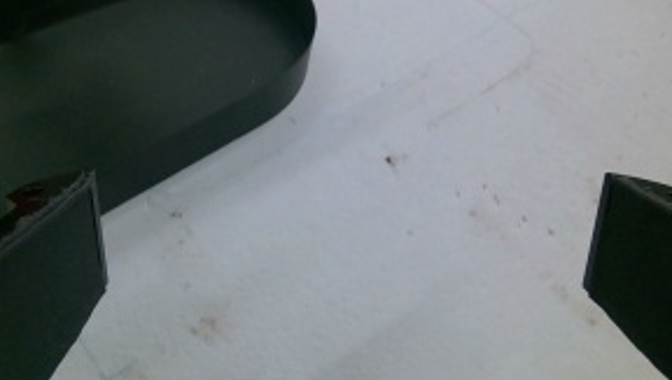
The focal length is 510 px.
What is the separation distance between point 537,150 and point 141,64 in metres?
0.233

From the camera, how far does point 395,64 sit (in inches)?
12.63

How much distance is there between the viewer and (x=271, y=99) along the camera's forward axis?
261 millimetres

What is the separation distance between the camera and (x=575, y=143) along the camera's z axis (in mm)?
308

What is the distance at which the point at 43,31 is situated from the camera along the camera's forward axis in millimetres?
278

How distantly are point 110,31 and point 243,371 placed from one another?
213 millimetres

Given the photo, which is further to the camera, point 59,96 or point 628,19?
point 628,19

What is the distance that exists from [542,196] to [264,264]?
15.4 centimetres

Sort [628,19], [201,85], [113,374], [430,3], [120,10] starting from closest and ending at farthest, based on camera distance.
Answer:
[113,374]
[201,85]
[120,10]
[430,3]
[628,19]

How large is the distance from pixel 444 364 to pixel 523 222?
3.55 inches

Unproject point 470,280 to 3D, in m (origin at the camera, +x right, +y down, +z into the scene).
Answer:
(0.062, 0.042, 0.244)

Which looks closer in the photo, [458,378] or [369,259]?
[458,378]

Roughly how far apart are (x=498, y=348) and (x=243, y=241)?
4.76 inches

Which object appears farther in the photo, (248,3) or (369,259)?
(248,3)

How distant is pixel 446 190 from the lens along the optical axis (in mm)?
271

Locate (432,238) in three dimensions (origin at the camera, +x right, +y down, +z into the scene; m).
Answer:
(0.046, 0.024, 0.253)

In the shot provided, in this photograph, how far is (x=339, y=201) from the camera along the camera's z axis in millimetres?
255

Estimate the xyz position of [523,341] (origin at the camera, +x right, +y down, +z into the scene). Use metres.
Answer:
(0.082, 0.066, 0.232)

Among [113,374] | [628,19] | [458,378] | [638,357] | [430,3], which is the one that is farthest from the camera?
[628,19]

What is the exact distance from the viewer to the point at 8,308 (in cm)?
5.8

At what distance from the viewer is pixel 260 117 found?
0.868ft

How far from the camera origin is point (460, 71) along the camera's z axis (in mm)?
328

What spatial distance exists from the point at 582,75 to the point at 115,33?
0.301m
